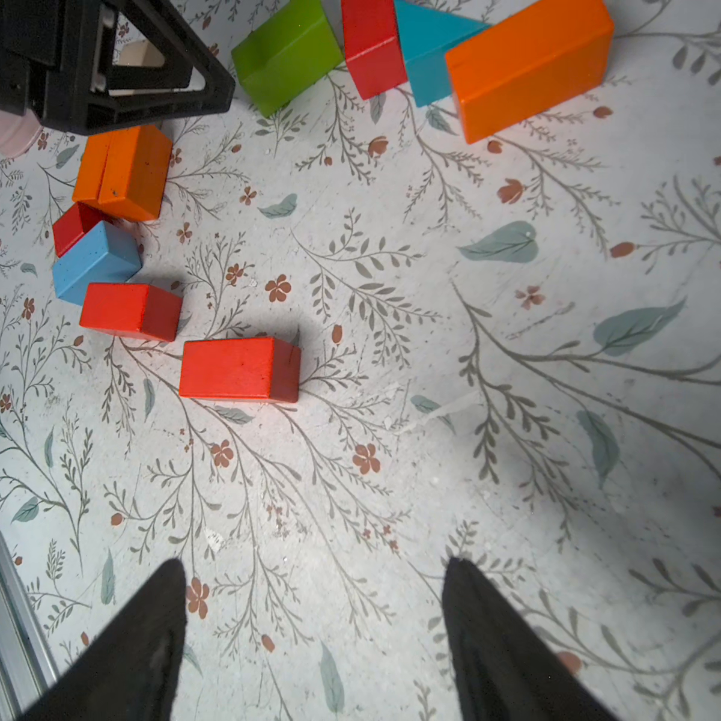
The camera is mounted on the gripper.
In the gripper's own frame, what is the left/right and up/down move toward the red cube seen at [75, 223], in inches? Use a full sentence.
The in-plane displacement from the gripper axis to the red cube seen at [75, 223] amounts to 7.0 inches to the left and 1.4 inches up.
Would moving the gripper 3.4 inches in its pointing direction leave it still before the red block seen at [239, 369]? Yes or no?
yes
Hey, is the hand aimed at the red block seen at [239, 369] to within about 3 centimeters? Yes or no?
no
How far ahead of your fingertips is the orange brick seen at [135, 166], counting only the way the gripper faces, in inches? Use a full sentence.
The along-axis distance from the fingertips to the orange brick seen at [135, 166] works out to 9.4 inches.
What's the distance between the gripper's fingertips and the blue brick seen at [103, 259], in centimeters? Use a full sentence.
The gap from the gripper tips to the blue brick seen at [103, 259] is around 25.7 centimeters.
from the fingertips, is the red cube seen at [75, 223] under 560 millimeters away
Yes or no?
yes
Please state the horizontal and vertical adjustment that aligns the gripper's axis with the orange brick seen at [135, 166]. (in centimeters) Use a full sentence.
To center the orange brick seen at [135, 166] on the tool axis, the gripper moves 12.9 centimeters to the left and 7.1 centimeters up.
